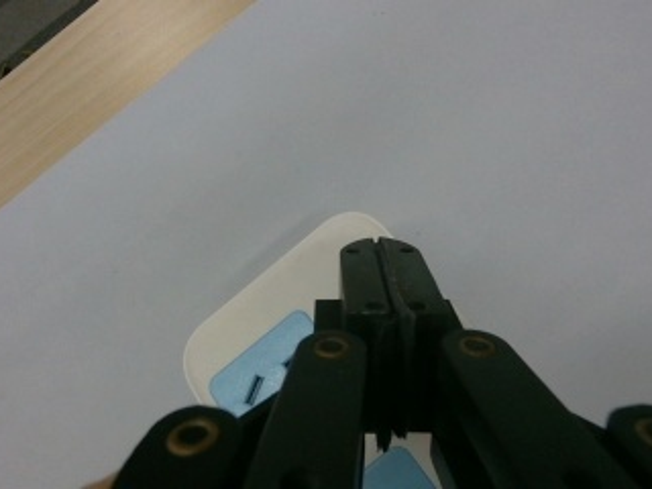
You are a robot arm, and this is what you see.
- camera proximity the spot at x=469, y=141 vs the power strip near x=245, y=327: the power strip near x=245, y=327
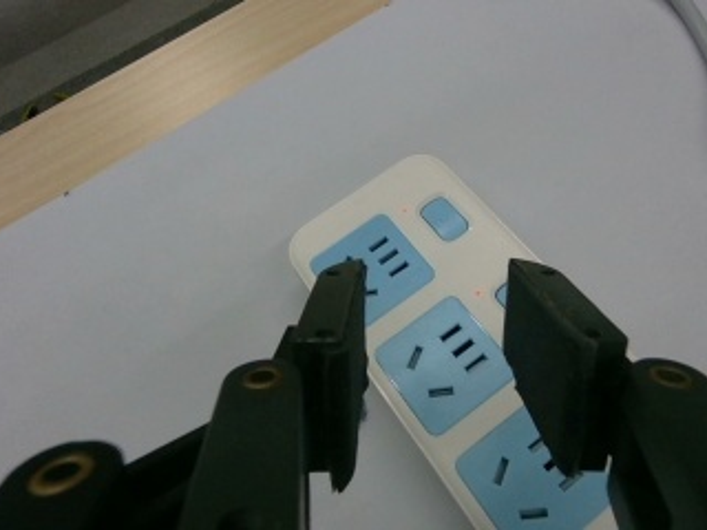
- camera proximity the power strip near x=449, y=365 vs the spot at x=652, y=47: the power strip near x=449, y=365
